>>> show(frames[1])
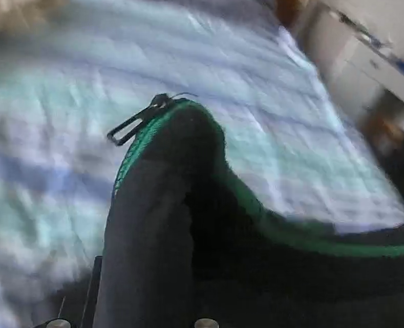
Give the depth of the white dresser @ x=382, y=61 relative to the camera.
Roughly 165.6 cm from the viewpoint.
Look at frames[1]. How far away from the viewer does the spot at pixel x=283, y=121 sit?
The spot at pixel x=283, y=121 sits about 74.4 cm away.
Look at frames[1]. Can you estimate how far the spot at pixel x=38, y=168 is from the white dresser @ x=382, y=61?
Approximately 198.3 cm.
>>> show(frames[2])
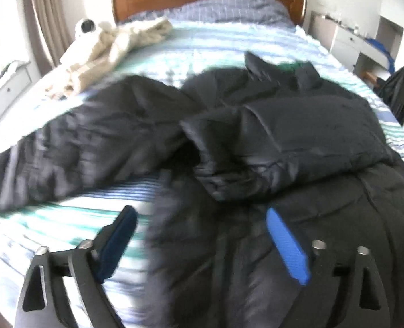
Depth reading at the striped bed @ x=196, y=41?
Roughly 58.1 cm from the viewpoint.
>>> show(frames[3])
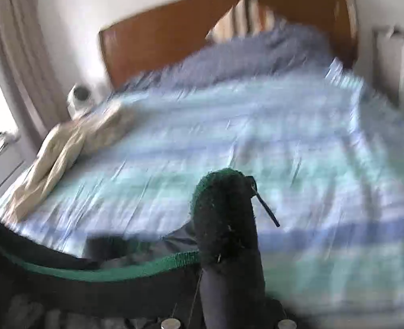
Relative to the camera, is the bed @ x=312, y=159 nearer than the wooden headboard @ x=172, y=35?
Yep.
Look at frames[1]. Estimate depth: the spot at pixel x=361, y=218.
Estimated at 59.5 cm.
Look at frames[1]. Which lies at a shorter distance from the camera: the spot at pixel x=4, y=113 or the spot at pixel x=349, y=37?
Looks like the spot at pixel x=4, y=113.
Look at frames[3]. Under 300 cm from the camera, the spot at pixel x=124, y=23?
Yep.
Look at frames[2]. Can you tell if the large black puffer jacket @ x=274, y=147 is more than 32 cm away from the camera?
Nope.
